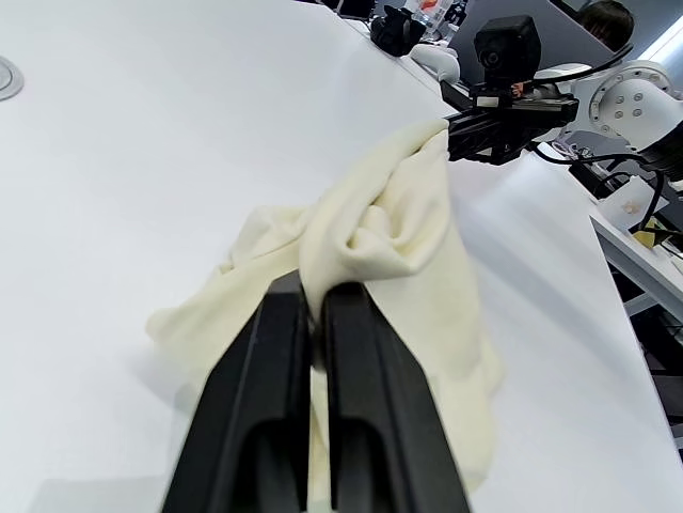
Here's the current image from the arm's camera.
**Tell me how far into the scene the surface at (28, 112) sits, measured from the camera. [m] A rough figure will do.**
0.18m

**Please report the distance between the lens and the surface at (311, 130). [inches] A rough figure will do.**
13in

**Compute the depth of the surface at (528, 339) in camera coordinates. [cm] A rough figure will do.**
28cm

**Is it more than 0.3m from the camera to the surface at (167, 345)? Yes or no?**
No

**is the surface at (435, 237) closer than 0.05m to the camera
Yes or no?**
No

